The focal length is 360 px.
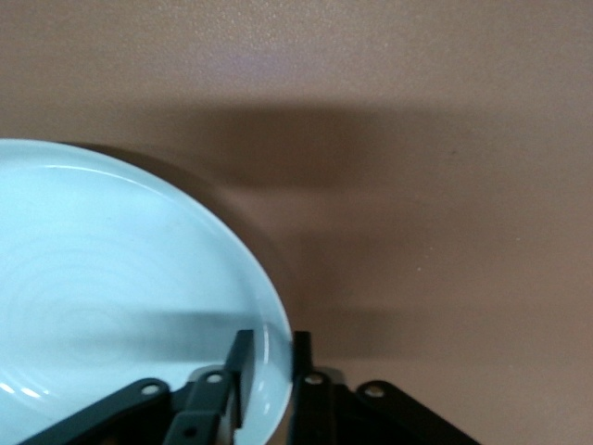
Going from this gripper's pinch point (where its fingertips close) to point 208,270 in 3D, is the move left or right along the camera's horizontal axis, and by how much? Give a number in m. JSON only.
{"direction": "left", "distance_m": 0.025}

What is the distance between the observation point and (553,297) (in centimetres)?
16.2

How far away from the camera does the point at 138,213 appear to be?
0.435 ft

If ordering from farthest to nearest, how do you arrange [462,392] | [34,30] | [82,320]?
[462,392]
[82,320]
[34,30]

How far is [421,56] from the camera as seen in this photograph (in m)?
0.12

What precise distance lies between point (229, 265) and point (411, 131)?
87mm

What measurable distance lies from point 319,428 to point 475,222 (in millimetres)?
104

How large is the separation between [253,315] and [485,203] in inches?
4.14

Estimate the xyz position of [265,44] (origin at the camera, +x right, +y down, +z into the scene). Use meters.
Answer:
(-0.012, -0.062, 0.123)

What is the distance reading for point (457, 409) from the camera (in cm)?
18.5

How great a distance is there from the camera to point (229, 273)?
5.58 inches

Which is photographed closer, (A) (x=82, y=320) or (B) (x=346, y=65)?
(B) (x=346, y=65)

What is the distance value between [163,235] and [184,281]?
0.02m

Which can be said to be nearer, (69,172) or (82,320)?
(69,172)

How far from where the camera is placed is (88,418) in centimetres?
9.8

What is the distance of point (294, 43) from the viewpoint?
4.85 inches

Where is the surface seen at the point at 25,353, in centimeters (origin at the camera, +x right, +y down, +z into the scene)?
(-11.8, 5.6, 15.3)

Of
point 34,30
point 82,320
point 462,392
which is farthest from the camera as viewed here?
point 462,392

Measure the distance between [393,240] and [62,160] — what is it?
129 millimetres

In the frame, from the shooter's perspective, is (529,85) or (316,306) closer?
(529,85)

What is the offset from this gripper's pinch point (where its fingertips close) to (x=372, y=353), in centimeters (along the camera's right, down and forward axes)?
(4.6, 0.2, 0.8)

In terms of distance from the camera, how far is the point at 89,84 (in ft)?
0.42

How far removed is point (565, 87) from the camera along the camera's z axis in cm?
13.0

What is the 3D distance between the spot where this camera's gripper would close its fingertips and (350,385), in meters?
0.04

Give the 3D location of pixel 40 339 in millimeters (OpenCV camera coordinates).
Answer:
(-110, 49, 151)

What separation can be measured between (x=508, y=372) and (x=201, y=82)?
0.19 meters

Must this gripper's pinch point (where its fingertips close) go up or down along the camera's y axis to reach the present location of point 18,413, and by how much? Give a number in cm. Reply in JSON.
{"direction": "down", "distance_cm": 2.5}
